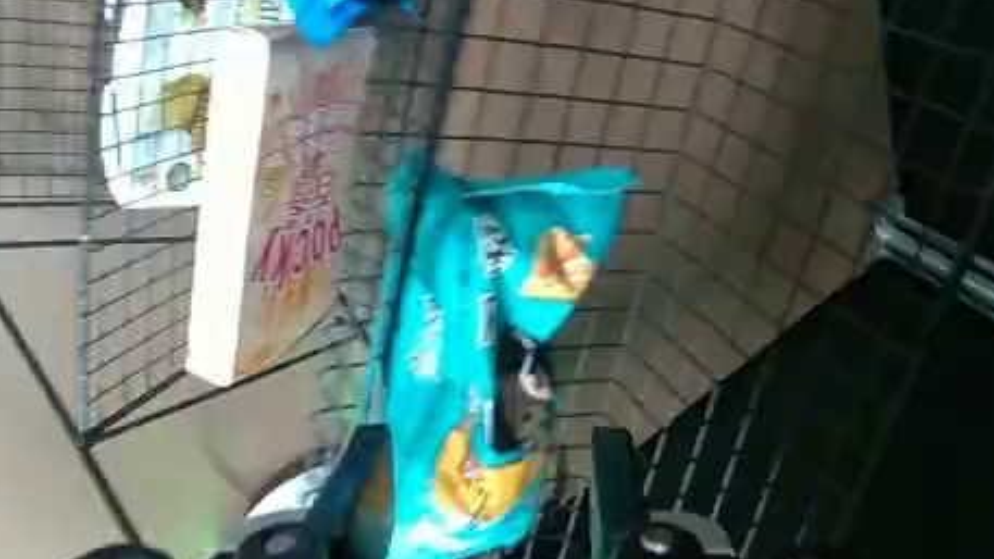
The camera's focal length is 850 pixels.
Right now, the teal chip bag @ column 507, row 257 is 4.7 cm from the gripper tips.
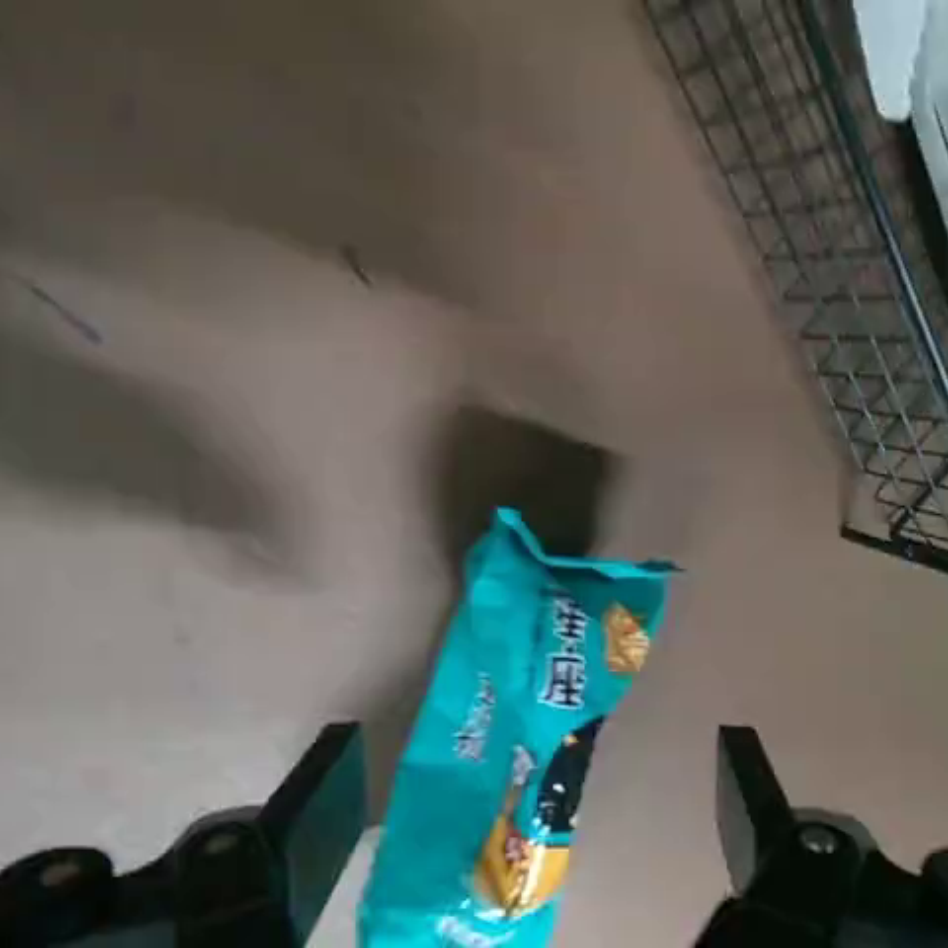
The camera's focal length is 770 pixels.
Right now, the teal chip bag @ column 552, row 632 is 2.3 cm from the gripper tips.
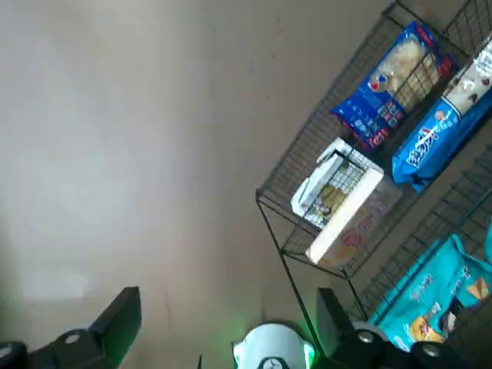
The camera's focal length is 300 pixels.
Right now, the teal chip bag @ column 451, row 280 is 17.1 cm from the gripper tips.
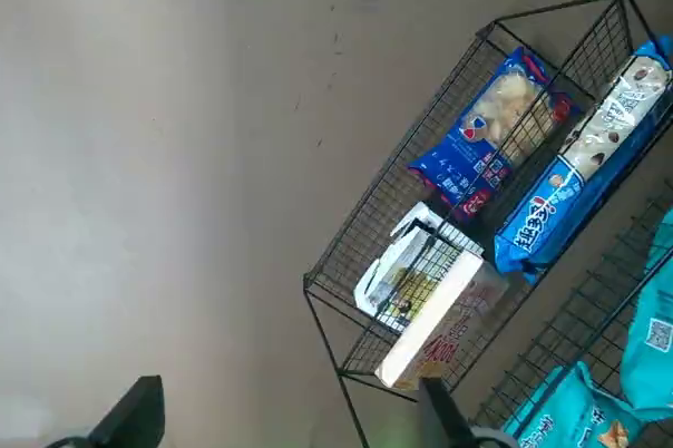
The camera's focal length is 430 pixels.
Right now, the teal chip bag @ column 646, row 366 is 19.8 cm from the gripper tips.
